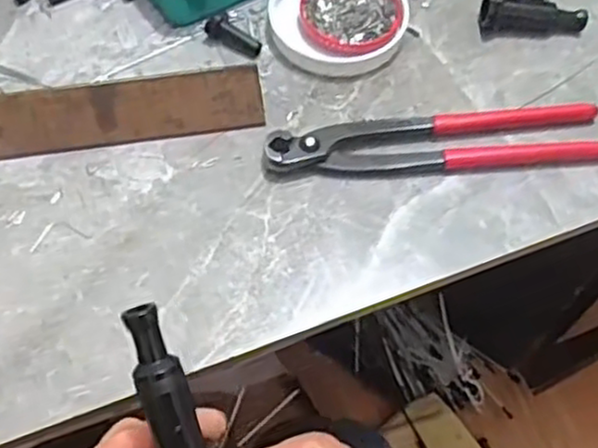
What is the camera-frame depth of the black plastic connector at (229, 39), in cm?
45.9
